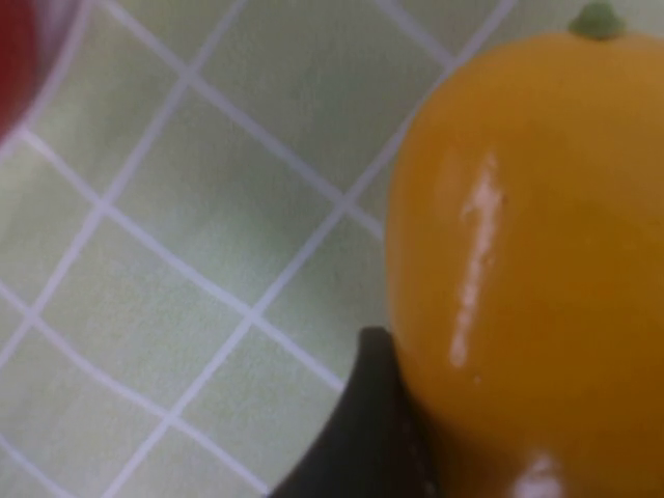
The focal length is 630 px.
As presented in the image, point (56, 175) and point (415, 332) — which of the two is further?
point (56, 175)

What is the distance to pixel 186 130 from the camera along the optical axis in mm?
161

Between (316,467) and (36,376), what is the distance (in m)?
0.14

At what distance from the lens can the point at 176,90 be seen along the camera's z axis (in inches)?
6.35

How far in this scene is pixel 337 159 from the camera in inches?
6.29

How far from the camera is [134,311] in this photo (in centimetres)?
17.4

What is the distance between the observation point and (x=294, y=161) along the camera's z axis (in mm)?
161

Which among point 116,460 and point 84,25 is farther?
point 116,460

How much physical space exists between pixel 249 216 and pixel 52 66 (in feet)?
0.21

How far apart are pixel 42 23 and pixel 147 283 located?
0.07 metres

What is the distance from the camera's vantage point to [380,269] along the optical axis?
0.536 feet

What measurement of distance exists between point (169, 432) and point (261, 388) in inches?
1.26

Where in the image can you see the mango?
[529,259]

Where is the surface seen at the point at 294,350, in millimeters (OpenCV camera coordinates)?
(-10, 24, 171)

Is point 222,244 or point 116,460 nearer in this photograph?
point 222,244

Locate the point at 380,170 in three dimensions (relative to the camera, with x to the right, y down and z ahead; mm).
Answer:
(13, -23, 157)

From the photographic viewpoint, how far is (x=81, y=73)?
16.2 centimetres

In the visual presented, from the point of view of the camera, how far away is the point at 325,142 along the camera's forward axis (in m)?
0.16
